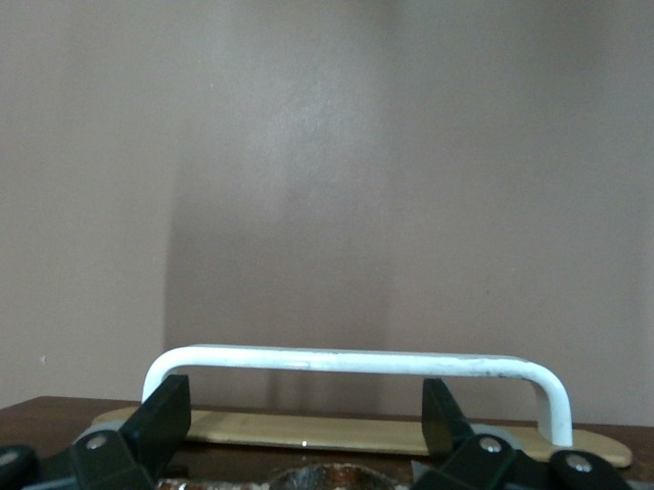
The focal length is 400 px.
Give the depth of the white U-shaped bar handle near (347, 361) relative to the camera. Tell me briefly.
Looks like 156 mm.
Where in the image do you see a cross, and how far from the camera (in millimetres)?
I can't spot any cross.
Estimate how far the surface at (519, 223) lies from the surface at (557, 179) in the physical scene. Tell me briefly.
Somewhere around 43 mm.
